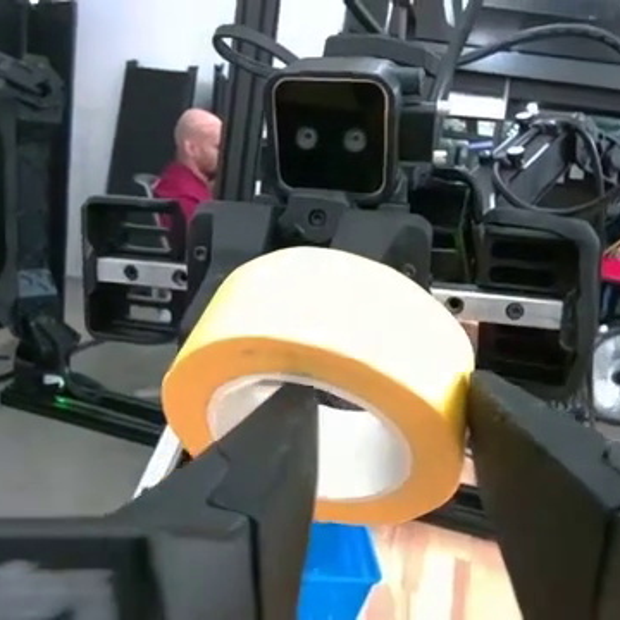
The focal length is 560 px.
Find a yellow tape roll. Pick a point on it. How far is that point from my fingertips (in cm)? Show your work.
Where the fingertips would meet: pixel (406, 404), depth ≈ 10.9 cm
Yellow tape roll: pixel (317, 319), depth ≈ 9.7 cm
Forward = object depth - fingertip depth = 9.7 - 10.9 = -1.2 cm
Right of the fingertips ≈ -1.6 cm
Down from the fingertips ≈ -1.7 cm
Straight-line distance = sqrt(forward^2 + right^2 + down^2) = sqrt((-1.2)^2 + (-1.6)^2 + (-1.7)^2) = 2.6 cm
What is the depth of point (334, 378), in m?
0.097
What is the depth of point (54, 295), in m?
0.685
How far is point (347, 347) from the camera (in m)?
0.093
